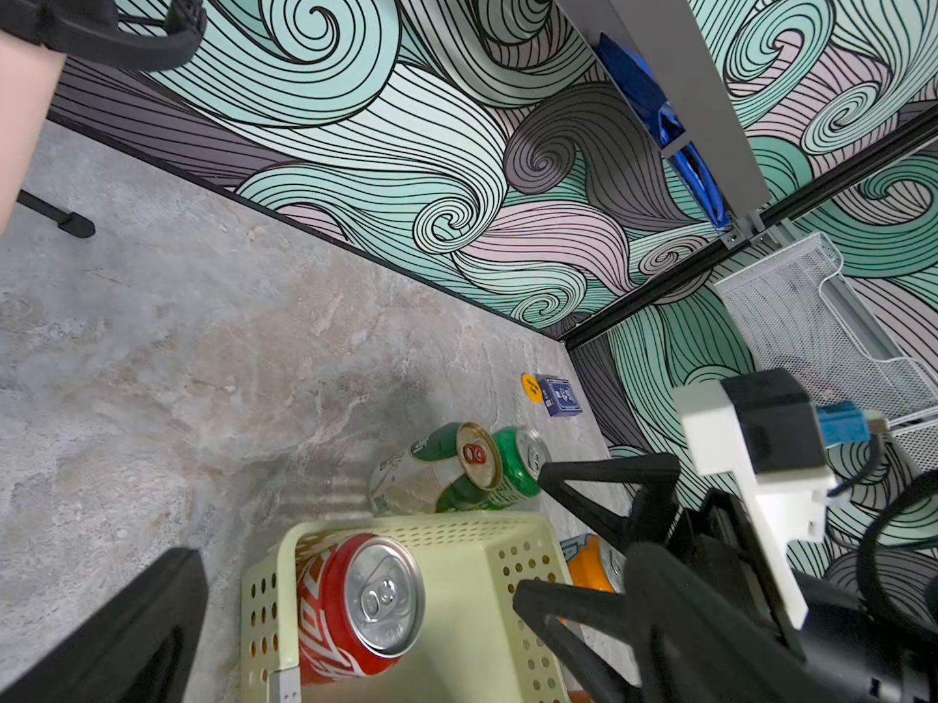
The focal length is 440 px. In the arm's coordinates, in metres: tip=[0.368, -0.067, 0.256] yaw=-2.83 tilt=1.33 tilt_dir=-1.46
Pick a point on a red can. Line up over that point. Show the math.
Red can: at (362, 590)
Where the gripper would land: (111, 699)
Error right in the image ≈ 0.079 m
Error up in the image ≈ 0.039 m
Image right, in the arm's axes = (cos(yaw), sin(yaw)) = (cos(-2.83), sin(-2.83)) = (-0.952, -0.307)
Image up, in the arm's axes = (-sin(yaw), cos(yaw)) = (0.307, -0.952)
Move = error right * image right + error up * image up = 0.079 * (-0.952, -0.307) + 0.039 * (0.307, -0.952) = (-0.063, -0.061) m
Goal = tip + move = (0.368, -0.067) + (-0.063, -0.061) = (0.305, -0.128) m
Distance to move = sqrt((-0.063)^2 + (-0.061)^2) = 0.088 m
Lined up to begin with (within 0.02 m)? 0.088 >= 0.02, so no
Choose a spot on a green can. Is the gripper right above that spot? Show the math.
Green can: at (518, 441)
Where the gripper would land: (111, 699)
Error right in the image ≈ 0.243 m
Error up in the image ≈ 0.186 m
Image right, in the arm's axes = (cos(yaw), sin(yaw)) = (cos(-2.83), sin(-2.83)) = (-0.952, -0.307)
Image up, in the arm's axes = (-sin(yaw), cos(yaw)) = (0.307, -0.952)
Move = error right * image right + error up * image up = 0.243 * (-0.952, -0.307) + 0.186 * (0.307, -0.952) = (-0.174, -0.252) m
Goal = tip + move = (0.368, -0.067) + (-0.174, -0.252) = (0.194, -0.319) m
Distance to move = sqrt((-0.174)^2 + (-0.252)^2) = 0.306 m
Lined up (within 0.02 m)? 0.306 >= 0.02, so no
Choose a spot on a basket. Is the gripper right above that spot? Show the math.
Basket: at (479, 658)
Where the gripper would land: (111, 699)
Error right in the image ≈ 0.288 m
Error up in the image ≈ 0.048 m
Image right, in the arm's axes = (cos(yaw), sin(yaw)) = (cos(-2.83), sin(-2.83)) = (-0.952, -0.307)
Image up, in the arm's axes = (-sin(yaw), cos(yaw)) = (0.307, -0.952)
Move = error right * image right + error up * image up = 0.288 * (-0.952, -0.307) + 0.048 * (0.307, -0.952) = (-0.259, -0.134) m
Goal = tip + move = (0.368, -0.067) + (-0.259, -0.134) = (0.109, -0.201) m
Distance to move = sqrt((-0.259)^2 + (-0.134)^2) = 0.292 m
Lined up (within 0.02 m)? 0.292 >= 0.02, so no
